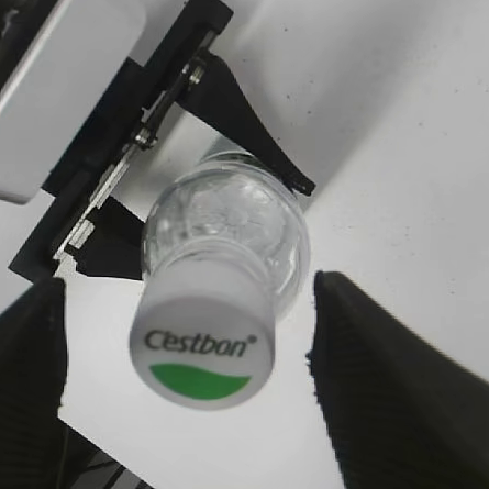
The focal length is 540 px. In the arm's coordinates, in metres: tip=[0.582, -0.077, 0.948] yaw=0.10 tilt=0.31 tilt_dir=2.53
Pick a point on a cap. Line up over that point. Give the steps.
Cap: at (200, 346)
Where the gripper would land: (189, 318)
Offset right in the image ≈ 0.004 m
Offset up in the image ≈ -0.002 m
Image right, in the arm's axes = (cos(yaw), sin(yaw)) = (cos(0.10), sin(0.10)) = (0.995, 0.100)
Image up, in the arm's axes = (-sin(yaw), cos(yaw)) = (-0.100, 0.995)
Move = offset right · image right + offset up · image up = 0.004 · (0.995, 0.100) + (-0.002) · (-0.100, 0.995) = (0.004, -0.002) m
Target = tip + move = (0.582, -0.077) + (0.004, -0.002) = (0.586, -0.079) m
Length of the move = √(0.004² + (-0.002)²) = 0.004 m
Lined up before the move (within 0.02 m)? 0.004 < 0.02, so yes
